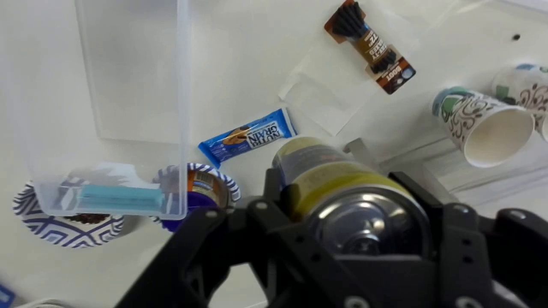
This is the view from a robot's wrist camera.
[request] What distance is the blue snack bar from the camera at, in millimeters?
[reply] Estimated at 461 millimetres.
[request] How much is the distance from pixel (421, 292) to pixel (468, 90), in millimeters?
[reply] Close to 441 millimetres.
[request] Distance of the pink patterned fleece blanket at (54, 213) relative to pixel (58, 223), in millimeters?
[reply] I don't see the pink patterned fleece blanket anywhere in the frame.
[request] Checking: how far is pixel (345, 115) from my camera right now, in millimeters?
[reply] Somewhere near 476 millimetres.
